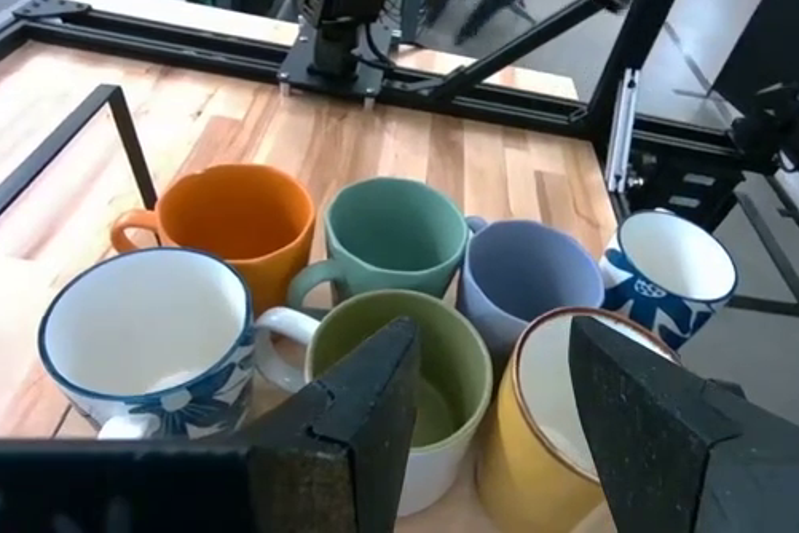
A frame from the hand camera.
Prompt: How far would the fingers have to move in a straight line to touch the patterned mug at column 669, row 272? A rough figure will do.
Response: About 25 cm from the patterned mug at column 669, row 272.

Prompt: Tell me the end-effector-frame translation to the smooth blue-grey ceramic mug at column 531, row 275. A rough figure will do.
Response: Go 4 cm to the right, 9 cm down and 24 cm forward.

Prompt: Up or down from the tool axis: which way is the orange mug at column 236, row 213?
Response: For pointing at the orange mug at column 236, row 213, the required vertical shift in the end effector's frame is down.

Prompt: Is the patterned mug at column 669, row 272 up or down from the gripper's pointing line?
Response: To aim directly at the patterned mug at column 669, row 272, the end effector must shift, in its own frame, down.

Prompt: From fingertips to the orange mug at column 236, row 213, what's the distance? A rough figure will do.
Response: I'd put it at 28 cm.

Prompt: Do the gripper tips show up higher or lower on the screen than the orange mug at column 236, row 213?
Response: The gripper tips are lower in the frame.

